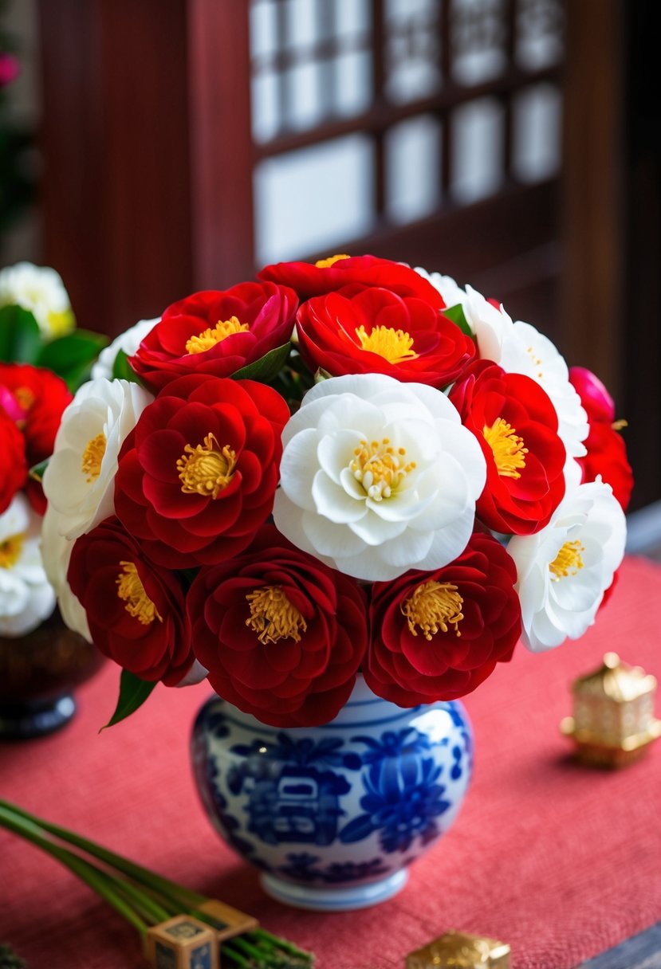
In the actual world, the blue and white porcelain vase at (333, 794) is how far from the white camellia flower at (378, 476)?
(A) 190 mm
(B) 126 mm
(C) 84 mm
(A) 190 mm

For a two-finger grasp, how wide is the blue and white porcelain vase at (333, 794)?
(A) 923 mm
(B) 252 mm
(C) 131 mm
(D) 482 mm
(C) 131 mm

Not the length, the width: how wide is the gold trinket box at (612, 714)?
(A) 149 mm
(B) 105 mm
(C) 52 mm
(D) 74 mm
(C) 52 mm

What width must the gripper clear to close on the white camellia flower at (378, 476)?
(A) 47 mm
(B) 94 mm
(C) 24 mm
(B) 94 mm

